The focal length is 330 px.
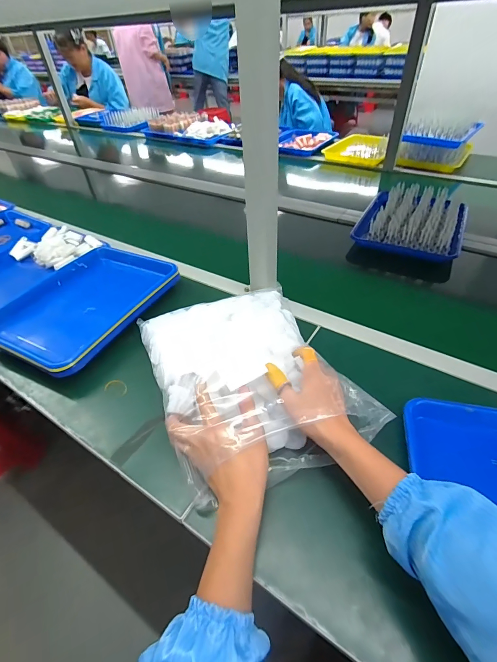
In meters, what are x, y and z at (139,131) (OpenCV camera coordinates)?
(-0.536, -0.988, 1.628)

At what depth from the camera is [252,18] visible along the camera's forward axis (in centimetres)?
38.0

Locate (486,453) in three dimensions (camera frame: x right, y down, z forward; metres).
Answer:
(0.303, 0.156, 0.419)

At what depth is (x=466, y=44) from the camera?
1186mm

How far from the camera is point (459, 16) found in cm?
116.6

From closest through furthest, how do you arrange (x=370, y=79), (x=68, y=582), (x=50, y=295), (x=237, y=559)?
(x=237, y=559)
(x=50, y=295)
(x=68, y=582)
(x=370, y=79)

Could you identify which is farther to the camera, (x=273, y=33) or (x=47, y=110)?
(x=47, y=110)

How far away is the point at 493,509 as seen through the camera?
0.289 metres

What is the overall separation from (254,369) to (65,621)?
1059 mm

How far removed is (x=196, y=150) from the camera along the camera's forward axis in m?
1.518

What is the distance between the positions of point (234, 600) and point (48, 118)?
8.624ft

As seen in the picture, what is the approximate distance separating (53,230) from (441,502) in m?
0.998

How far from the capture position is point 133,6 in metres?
1.843

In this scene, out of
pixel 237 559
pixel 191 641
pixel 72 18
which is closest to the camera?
pixel 191 641

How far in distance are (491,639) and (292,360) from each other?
324mm

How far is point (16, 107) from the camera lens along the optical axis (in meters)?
2.098

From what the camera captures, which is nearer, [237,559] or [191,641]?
[191,641]

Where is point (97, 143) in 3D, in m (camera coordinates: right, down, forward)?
(-0.957, -1.191, 2.089)

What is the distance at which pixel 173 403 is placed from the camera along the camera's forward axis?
46.6 centimetres

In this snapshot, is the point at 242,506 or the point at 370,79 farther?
the point at 370,79

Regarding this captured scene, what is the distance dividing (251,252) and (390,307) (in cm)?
59.8

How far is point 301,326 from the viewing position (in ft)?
2.024

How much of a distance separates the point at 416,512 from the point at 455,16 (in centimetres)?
166.3
